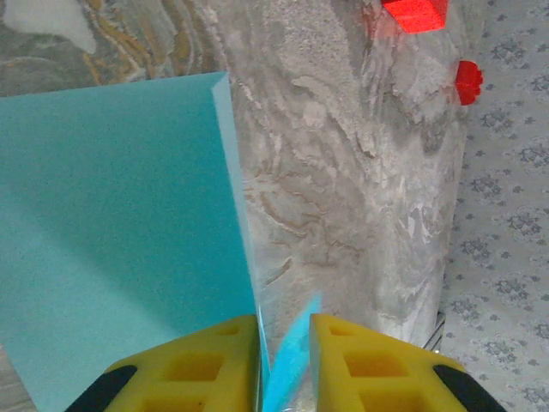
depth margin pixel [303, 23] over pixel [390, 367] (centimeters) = 10.5
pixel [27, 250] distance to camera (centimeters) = 9.0
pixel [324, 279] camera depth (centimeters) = 23.5
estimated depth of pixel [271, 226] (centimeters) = 17.9
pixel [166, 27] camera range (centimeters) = 11.6
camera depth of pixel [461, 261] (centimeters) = 60.9
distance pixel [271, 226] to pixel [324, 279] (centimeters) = 7.8
